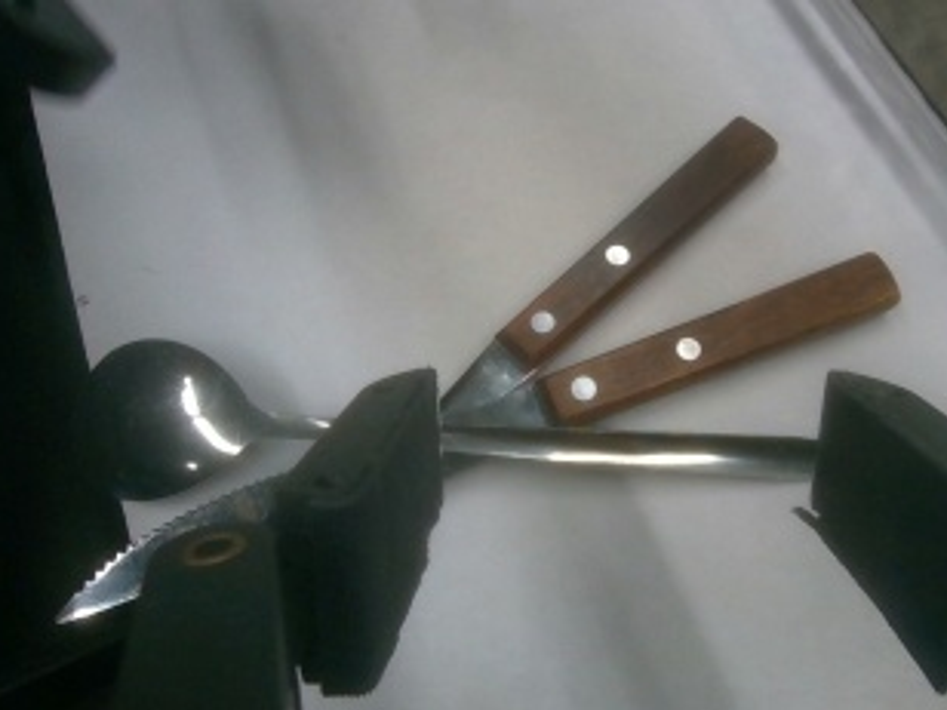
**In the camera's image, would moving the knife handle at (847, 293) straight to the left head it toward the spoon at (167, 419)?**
Yes

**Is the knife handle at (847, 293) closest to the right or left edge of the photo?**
Right

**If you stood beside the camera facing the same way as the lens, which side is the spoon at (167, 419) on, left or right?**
Left

